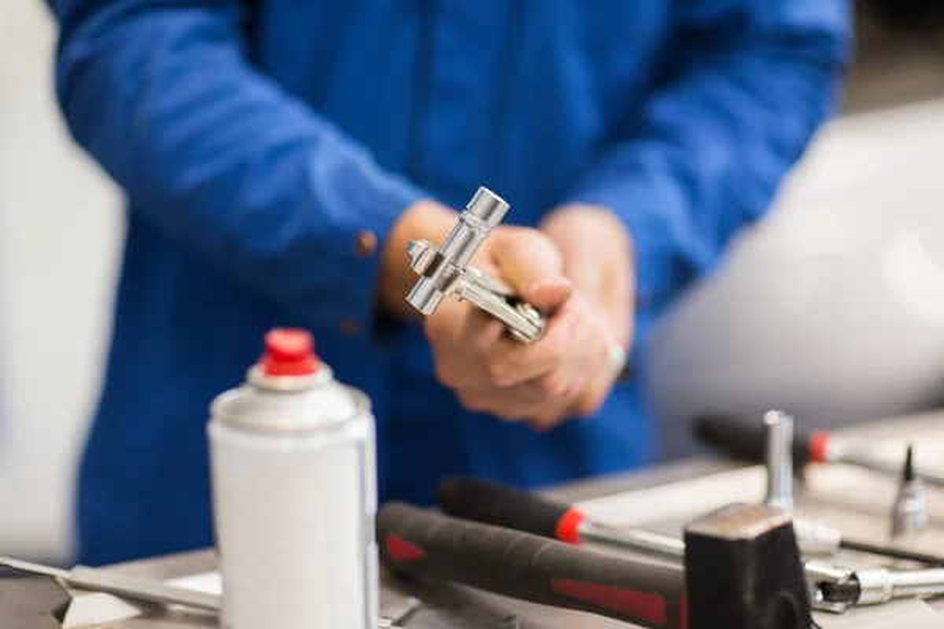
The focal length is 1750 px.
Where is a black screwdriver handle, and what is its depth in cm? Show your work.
Location: (508, 508)
Opposite edges: (436, 491), (578, 527)
Span in pixels = √((578 − 436)² + (527 − 491)²) = 146 px
Real span ≈ 8.4 cm
Distance from the camera = focal length × real span / span in pixels = 1750 × 8.4 / 146 = 100.7 cm
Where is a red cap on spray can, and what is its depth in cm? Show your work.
Location: (288, 353)
Opposite edges: (265, 353), (317, 357)
Span in pixels = √((317 − 265)² + (357 − 353)²) = 52 px
Real span ≈ 2.3 cm
Distance from the camera = focal length × real span / span in pixels = 1750 × 2.3 / 52 = 77.4 cm
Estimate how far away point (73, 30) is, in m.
1.16
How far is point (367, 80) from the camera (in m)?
1.18
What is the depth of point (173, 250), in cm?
120.1
